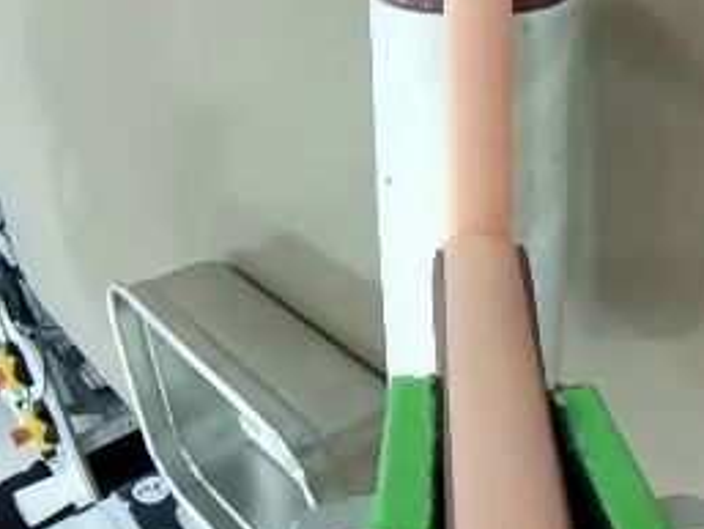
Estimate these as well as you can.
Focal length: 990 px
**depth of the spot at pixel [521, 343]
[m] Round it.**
0.15 meters

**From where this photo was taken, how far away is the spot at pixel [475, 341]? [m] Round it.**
0.15 meters

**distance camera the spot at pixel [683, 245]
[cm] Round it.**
23 centimeters

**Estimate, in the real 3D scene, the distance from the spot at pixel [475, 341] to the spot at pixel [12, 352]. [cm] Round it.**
203 centimeters

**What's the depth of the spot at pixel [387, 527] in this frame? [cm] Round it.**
12 centimeters

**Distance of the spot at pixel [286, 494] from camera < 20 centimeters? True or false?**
false

